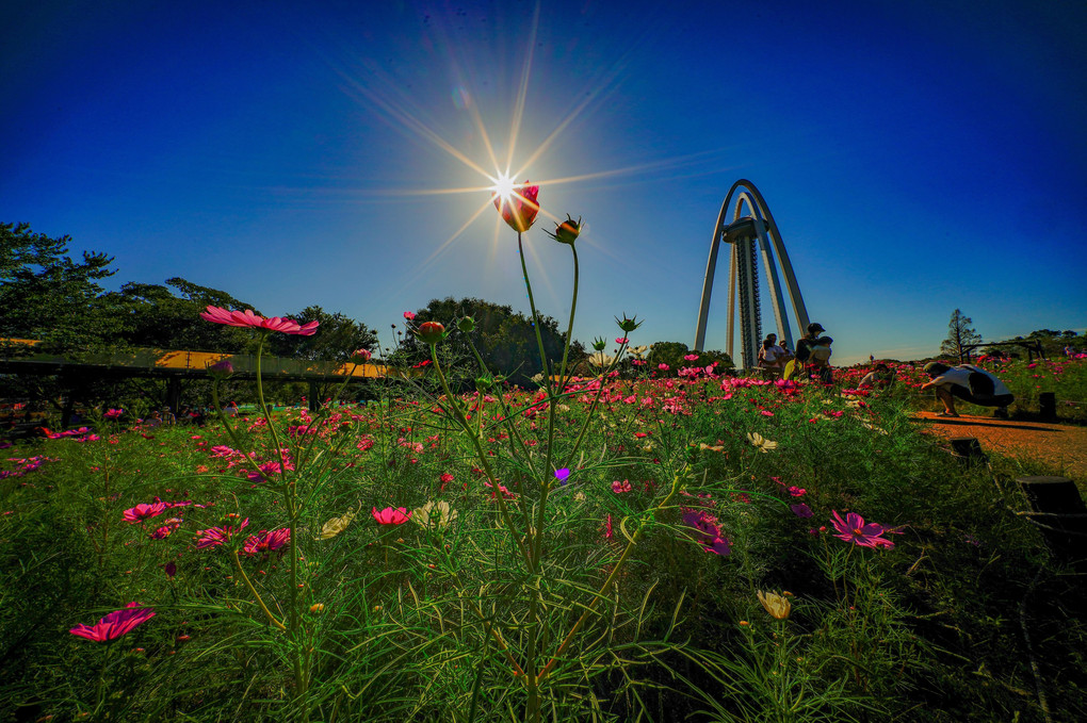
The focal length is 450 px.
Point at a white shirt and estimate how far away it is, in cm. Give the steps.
Location: (964, 379)
Edges: (934, 379), (1010, 391)
Size in the image = √((1010 - 934)² + (391 - 379)²) = 77 px
True size ≈ 77.0 cm
Depth = focal length × true size / size in the image = 450 × 77.0 / 77 = 450.0 cm
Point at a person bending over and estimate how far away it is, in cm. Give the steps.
Location: (967, 388)
Edges: (925, 373), (1015, 399)
Size in the image = √((1015 - 925)² + (399 - 373)²) = 94 px
True size ≈ 92.6 cm
Depth = focal length × true size / size in the image = 450 × 92.6 / 94 = 443.3 cm
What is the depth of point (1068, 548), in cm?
177.8
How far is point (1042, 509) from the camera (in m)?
1.793
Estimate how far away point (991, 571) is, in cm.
185.7
